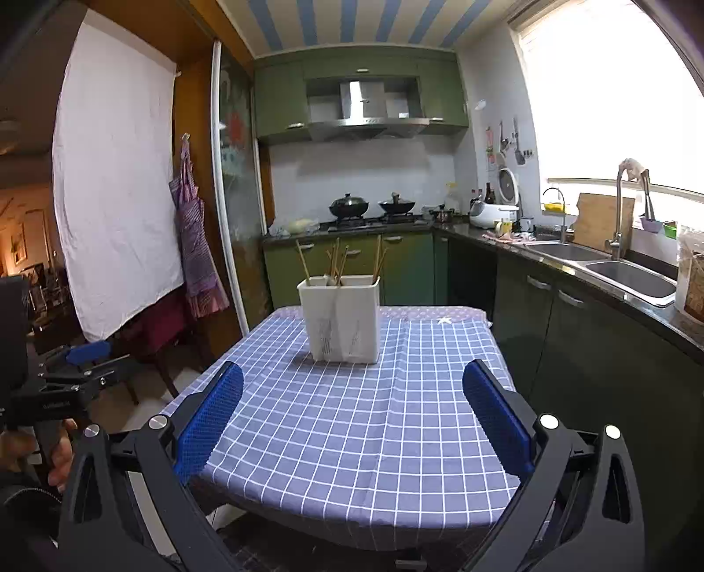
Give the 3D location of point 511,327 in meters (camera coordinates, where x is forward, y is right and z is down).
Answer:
(1.019, 0.705, 0.159)

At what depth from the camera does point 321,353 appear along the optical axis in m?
0.53

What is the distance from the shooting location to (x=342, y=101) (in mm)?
1829

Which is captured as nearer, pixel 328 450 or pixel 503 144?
pixel 328 450

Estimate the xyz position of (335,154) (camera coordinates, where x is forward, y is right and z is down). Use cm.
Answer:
(223.2, -13.1, -123.2)

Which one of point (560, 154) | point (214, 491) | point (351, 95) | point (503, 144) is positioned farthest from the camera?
point (351, 95)

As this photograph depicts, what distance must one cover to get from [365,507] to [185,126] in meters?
1.80

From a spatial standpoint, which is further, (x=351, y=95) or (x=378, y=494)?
(x=351, y=95)

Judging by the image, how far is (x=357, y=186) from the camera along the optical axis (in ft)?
7.65

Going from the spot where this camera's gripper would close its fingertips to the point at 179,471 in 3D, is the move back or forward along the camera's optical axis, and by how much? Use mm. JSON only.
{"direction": "back", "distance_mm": 72}

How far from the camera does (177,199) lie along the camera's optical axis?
1.24 m

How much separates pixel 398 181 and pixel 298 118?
3.522ft

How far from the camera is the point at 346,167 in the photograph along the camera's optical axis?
227.5 centimetres

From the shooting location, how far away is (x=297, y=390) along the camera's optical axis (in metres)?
0.45

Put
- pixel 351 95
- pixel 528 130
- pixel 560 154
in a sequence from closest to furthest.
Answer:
pixel 560 154, pixel 528 130, pixel 351 95

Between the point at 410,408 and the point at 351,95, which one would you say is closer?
the point at 410,408

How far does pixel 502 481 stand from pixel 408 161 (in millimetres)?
2531

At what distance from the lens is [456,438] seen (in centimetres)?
30.7

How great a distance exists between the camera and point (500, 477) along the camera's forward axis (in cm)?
22.8

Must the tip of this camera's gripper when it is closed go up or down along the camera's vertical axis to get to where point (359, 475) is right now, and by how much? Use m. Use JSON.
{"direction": "down", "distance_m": 0.187}

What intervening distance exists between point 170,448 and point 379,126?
2235 millimetres

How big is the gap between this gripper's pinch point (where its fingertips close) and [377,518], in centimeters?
22.4

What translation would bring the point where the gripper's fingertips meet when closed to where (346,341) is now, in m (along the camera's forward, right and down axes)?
(0.373, -0.008, 0.059)

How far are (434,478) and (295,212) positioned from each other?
239.0cm

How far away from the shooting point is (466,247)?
1.42m

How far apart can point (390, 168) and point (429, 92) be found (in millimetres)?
823

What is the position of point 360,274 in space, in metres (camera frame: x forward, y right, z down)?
(2.029, 0.079, -0.122)
